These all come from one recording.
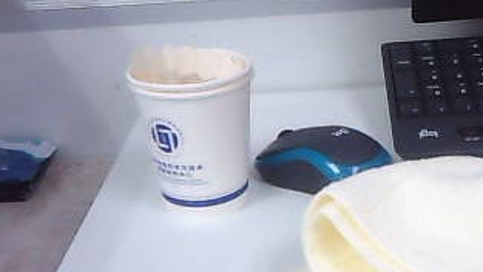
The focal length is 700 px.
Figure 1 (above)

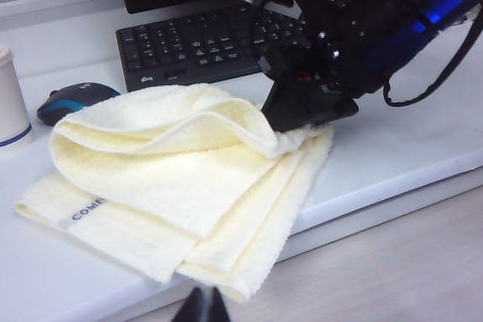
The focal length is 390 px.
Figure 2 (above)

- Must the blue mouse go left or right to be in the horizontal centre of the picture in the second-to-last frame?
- left
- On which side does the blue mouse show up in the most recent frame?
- left
